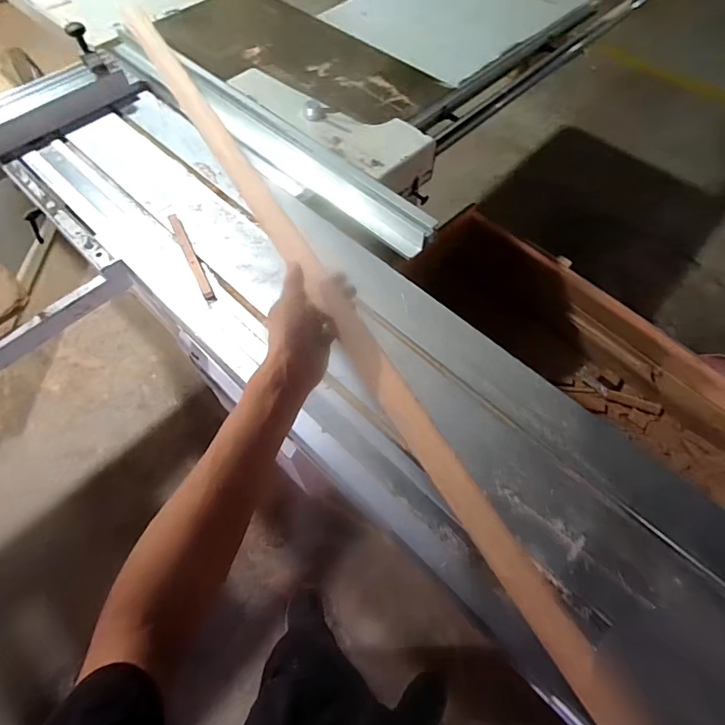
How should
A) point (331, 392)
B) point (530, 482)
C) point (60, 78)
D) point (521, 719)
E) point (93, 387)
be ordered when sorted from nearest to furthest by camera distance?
point (530, 482) → point (331, 392) → point (60, 78) → point (521, 719) → point (93, 387)

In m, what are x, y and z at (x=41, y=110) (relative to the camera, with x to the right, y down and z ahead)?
(-0.839, -0.657, 1.133)

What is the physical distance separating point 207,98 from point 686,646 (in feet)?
4.886

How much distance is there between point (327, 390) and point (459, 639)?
108.2cm

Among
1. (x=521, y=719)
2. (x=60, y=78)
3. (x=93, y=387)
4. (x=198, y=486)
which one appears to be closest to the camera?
(x=198, y=486)

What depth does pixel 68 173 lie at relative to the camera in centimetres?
107.1

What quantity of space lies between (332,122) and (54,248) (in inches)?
29.89

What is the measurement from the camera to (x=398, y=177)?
1038 millimetres

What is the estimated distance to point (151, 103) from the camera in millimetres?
1205

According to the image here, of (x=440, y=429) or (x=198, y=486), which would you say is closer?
(x=198, y=486)

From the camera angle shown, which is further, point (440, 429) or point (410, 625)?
point (410, 625)

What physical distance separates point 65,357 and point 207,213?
1.244 meters

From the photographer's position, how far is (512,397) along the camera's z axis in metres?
0.785

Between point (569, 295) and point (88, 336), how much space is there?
6.445 feet

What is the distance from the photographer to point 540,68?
1.463 m

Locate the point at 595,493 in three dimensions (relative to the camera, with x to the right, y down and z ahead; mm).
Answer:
(377, 213, 703)

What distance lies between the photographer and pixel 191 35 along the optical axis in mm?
1385

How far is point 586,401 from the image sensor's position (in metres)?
1.656

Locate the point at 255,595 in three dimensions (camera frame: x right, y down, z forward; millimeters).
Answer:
(-353, 768, 1430)

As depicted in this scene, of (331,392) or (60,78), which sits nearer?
(331,392)

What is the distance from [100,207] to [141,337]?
94.8 cm

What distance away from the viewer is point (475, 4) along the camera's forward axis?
161.7cm

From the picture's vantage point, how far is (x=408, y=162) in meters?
1.040
